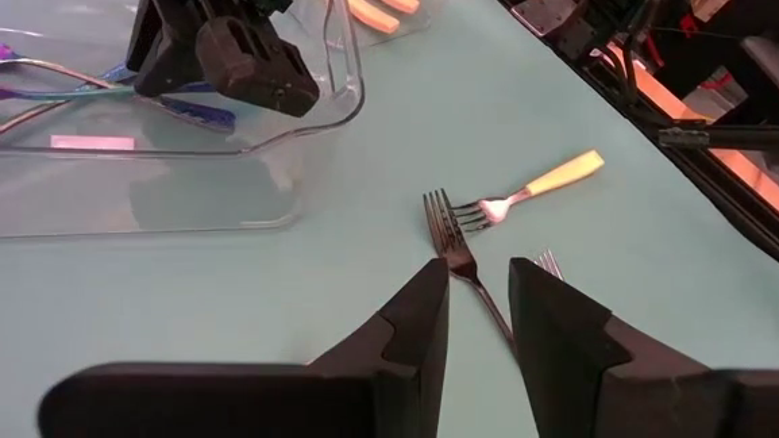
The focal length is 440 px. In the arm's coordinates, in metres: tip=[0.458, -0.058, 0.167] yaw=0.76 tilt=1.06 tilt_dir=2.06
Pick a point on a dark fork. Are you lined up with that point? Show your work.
Dark fork: at (452, 227)
Going straight down, the gripper lands at: (319, 407)
Gap right in the image ≈ 0.075 m
Gap up in the image ≈ 0.127 m
Image right, in the arm's axes = (cos(yaw), sin(yaw)) = (cos(0.76), sin(0.76)) = (0.725, 0.689)
Image up, in the arm's axes = (-sin(yaw), cos(yaw)) = (-0.689, 0.725)
Move = gap right * image right + gap up * image up = 0.075 * (0.725, 0.689) + 0.127 * (-0.689, 0.725) = (-0.033, 0.144) m
Target = tip + move = (0.458, -0.058) + (-0.033, 0.144) = (0.425, 0.086) m
Length of the move = sqrt((-0.033)^2 + 0.144^2) = 0.148 m
Lined up (within 0.02 m)? 0.148 >= 0.02, so no
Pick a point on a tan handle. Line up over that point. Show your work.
Tan handle: at (532, 188)
Going straight down, the gripper lands at: (319, 407)
Gap right in the image ≈ 0.150 m
Gap up in the image ≈ 0.186 m
Image right, in the arm's axes = (cos(yaw), sin(yaw)) = (cos(0.76), sin(0.76)) = (0.725, 0.689)
Image up, in the arm's axes = (-sin(yaw), cos(yaw)) = (-0.689, 0.725)
Move = gap right * image right + gap up * image up = 0.150 * (0.725, 0.689) + 0.186 * (-0.689, 0.725) = (-0.019, 0.238) m
Target = tip + move = (0.458, -0.058) + (-0.019, 0.238) = (0.439, 0.180) m
Length of the move = sqrt((-0.019)^2 + 0.238^2) = 0.239 m
Lined up before the move (within 0.02 m)? 0.239 >= 0.02, so no
